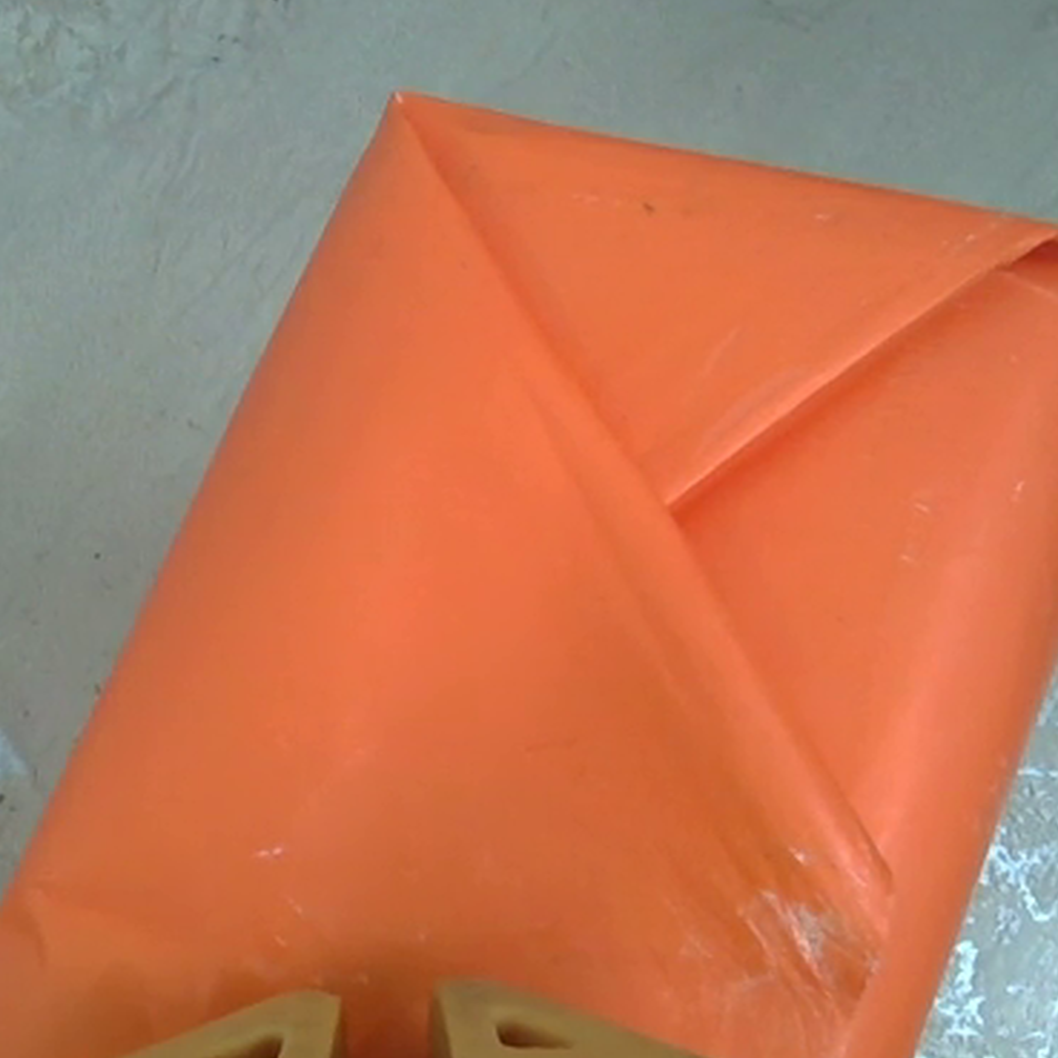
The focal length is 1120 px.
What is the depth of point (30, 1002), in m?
0.097
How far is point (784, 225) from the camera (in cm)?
10.5
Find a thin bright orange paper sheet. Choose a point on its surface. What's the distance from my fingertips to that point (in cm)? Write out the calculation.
Where the fingertips would meet: at (385, 1031), depth ≈ 9.4 cm
Thin bright orange paper sheet: at (594, 643), depth ≈ 9.6 cm
Ahead = object depth - fingertip depth = 9.6 - 9.4 = 0.2 cm
Right of the fingertips ≈ 1.8 cm
Down from the fingertips ≈ -3.2 cm
Total distance = sqrt(ahead^2 + right^2 + down^2) = sqrt(0.2^2 + 1.8^2 + (-3.2)^2) = 3.7 cm
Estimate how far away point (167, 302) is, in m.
0.282
